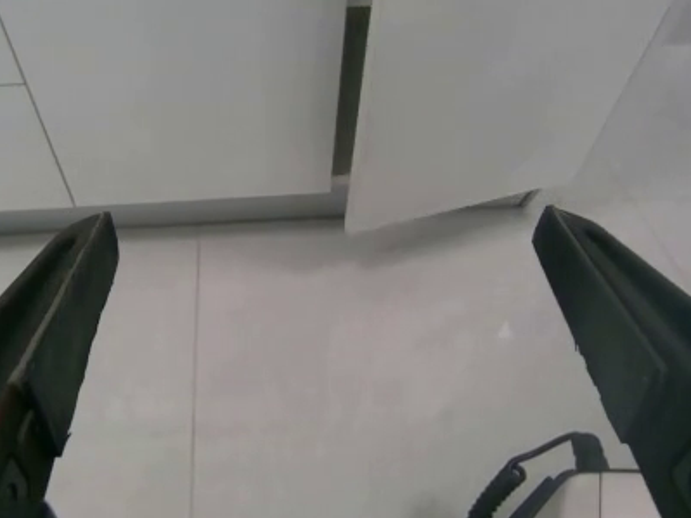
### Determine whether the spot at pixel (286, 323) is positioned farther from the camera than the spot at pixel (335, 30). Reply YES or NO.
YES

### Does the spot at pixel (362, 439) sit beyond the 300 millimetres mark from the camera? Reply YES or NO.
YES

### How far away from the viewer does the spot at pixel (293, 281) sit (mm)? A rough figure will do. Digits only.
863

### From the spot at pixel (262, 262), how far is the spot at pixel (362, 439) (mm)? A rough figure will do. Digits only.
311

